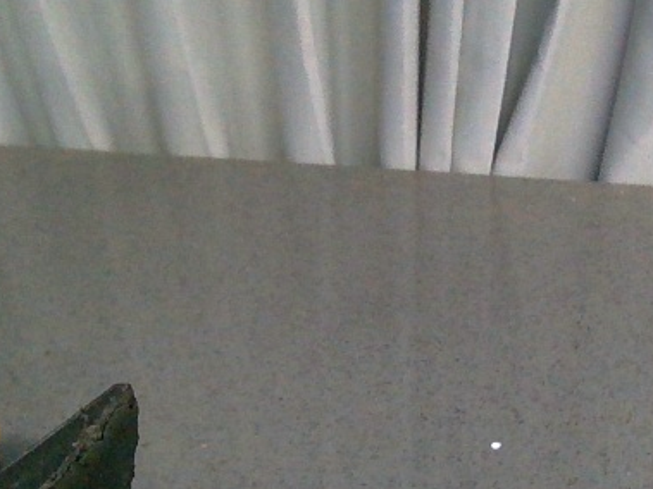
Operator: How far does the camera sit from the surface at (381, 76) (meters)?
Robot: 0.652
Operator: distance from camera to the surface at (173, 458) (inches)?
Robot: 15.8
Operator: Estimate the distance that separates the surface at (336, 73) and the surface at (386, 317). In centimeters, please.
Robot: 28.6
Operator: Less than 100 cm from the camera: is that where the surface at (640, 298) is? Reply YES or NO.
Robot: YES
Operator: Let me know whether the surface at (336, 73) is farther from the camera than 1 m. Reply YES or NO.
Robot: NO
